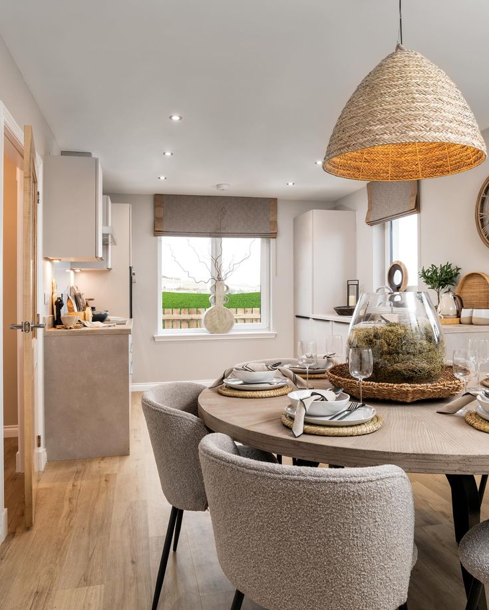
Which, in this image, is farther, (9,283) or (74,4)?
(9,283)

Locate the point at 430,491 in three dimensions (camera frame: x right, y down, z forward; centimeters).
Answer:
(106, 106, 270)

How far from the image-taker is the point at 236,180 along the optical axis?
5.08m

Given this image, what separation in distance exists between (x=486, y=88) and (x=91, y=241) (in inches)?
112

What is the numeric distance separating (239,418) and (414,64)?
1258mm

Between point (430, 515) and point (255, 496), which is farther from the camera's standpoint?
point (430, 515)

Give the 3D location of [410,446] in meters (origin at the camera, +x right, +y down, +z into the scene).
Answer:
(0.42, 0.36, 1.20)

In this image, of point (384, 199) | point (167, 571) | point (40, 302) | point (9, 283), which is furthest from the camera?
point (384, 199)

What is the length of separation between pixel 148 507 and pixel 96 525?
11.6 inches

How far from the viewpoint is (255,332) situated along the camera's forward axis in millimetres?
5988

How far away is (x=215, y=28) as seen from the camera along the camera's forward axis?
2221 mm

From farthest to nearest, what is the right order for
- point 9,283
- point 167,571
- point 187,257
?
point 187,257
point 9,283
point 167,571

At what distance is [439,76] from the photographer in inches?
59.1

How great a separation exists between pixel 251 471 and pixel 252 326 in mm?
5139

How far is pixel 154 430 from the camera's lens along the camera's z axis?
166 cm

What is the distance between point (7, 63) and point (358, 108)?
190 centimetres

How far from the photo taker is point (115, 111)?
3.18 metres

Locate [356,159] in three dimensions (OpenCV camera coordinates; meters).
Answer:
(0.47, -0.60, 1.97)

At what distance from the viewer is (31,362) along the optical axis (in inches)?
91.0

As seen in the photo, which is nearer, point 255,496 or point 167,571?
point 255,496

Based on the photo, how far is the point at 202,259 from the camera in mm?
6012

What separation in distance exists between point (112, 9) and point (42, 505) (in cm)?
249

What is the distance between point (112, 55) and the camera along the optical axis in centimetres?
247
